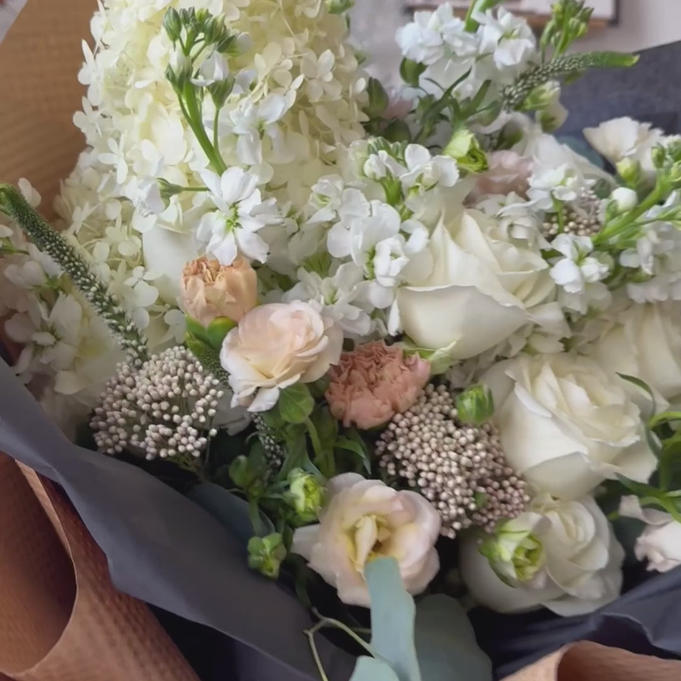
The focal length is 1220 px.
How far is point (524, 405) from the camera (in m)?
0.537
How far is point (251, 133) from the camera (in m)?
0.507
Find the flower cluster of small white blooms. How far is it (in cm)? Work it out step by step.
Location: (452, 464)
Endpoints: (396, 415), (515, 517)
Size in the image = √((515 - 396)² + (517 - 415)²) = 157 px
Actual size ≈ 6.7 cm
Distance = focal length · actual size / size in the image = 1220 · 6.7 / 157 = 52.1 cm
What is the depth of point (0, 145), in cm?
57.6
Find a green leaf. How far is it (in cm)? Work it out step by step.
Location: (229, 511)
Endpoints: (193, 487), (267, 534)
Size in the image = √((267 - 193)² + (534 - 487)²) = 88 px
Actual size ≈ 3.8 cm
Distance = focal length · actual size / size in the image = 1220 · 3.8 / 88 = 52.7 cm
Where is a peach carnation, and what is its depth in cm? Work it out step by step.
Location: (375, 384)
Endpoints: (329, 405), (428, 362)
Size in the image = √((428 - 329)² + (405 - 362)²) = 108 px
Actual size ≈ 4.6 cm
Distance = focal length · actual size / size in the image = 1220 · 4.6 / 108 = 52.0 cm
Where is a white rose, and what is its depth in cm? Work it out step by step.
Location: (567, 424)
Endpoints: (488, 371), (647, 478)
Size in the image = √((647 - 488)² + (478 - 371)²) = 192 px
Actual size ≈ 8.5 cm
Distance = focal length · actual size / size in the image = 1220 · 8.5 / 192 = 54.0 cm
